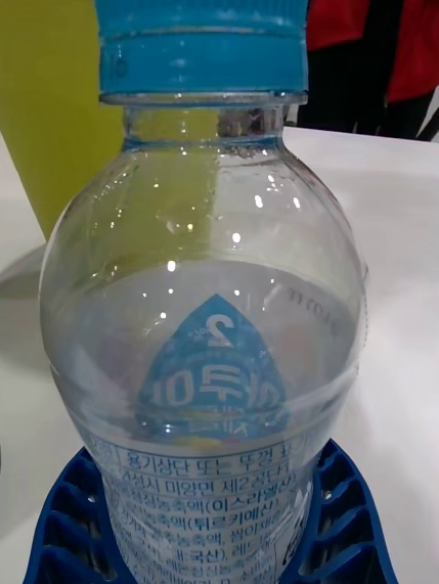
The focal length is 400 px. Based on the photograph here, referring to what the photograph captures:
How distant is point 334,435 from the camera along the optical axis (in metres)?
0.245

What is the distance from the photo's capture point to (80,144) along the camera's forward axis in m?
0.269

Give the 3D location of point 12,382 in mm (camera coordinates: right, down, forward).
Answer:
(-147, 64, 280)

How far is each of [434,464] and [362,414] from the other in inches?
1.86

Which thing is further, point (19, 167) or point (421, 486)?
point (19, 167)

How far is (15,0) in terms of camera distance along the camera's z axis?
213mm

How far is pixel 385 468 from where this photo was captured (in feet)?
0.743

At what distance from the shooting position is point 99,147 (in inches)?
10.61

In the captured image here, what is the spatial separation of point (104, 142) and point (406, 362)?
10.31 inches

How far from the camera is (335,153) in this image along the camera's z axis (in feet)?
2.153

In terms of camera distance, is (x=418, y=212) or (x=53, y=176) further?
(x=418, y=212)

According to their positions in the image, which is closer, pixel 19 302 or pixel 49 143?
pixel 49 143

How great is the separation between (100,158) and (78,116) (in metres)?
0.029

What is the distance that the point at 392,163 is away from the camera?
621 millimetres

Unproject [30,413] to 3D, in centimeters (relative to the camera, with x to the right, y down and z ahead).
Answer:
(-12.4, 8.0, 25.8)

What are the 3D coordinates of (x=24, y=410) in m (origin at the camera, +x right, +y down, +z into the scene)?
(-0.129, 0.079, 0.260)

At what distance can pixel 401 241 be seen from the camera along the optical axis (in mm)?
431

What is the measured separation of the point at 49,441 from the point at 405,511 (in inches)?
8.13

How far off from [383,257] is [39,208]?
0.324 m

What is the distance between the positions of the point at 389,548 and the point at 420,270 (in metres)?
0.268

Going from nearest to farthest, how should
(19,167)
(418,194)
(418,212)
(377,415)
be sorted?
(377,415) < (19,167) < (418,212) < (418,194)

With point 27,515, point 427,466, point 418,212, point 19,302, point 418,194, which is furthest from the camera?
point 418,194

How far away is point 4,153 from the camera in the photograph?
0.682m
